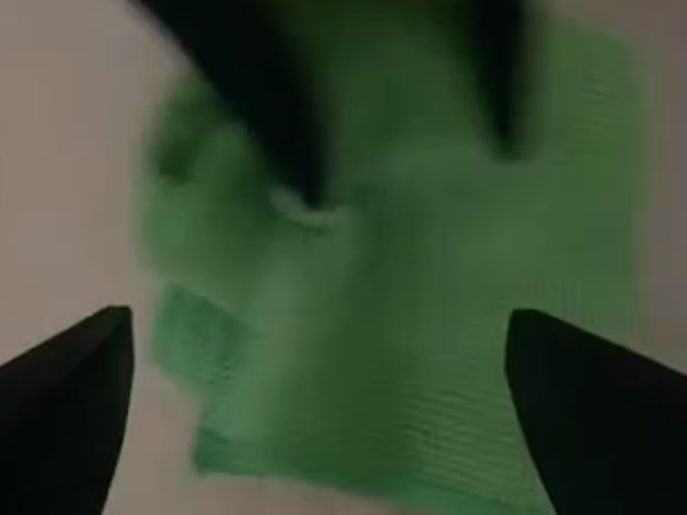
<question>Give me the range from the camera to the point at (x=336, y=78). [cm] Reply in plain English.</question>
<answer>Approximately 13.1cm.</answer>
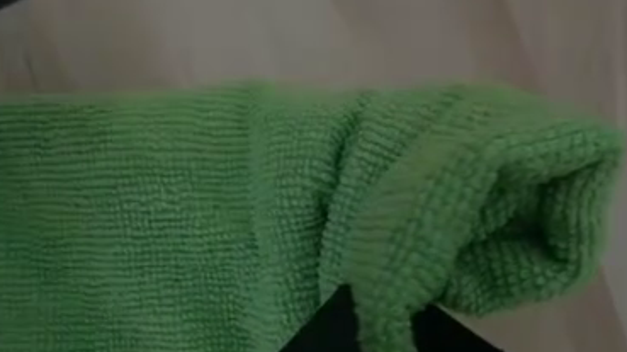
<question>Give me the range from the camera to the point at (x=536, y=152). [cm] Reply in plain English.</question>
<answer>Approximately 10.2cm.</answer>
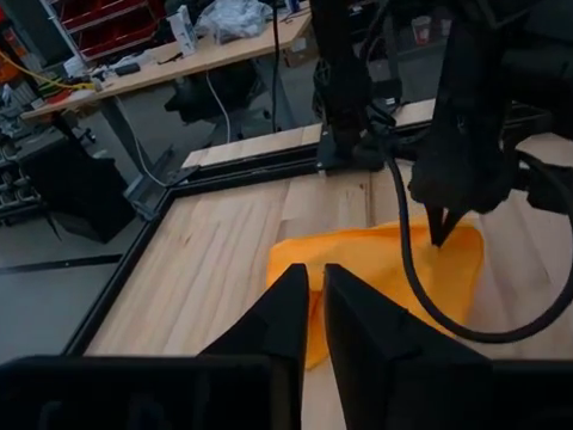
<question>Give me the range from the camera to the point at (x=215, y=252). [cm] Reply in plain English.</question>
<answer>Approximately 60.3cm.</answer>
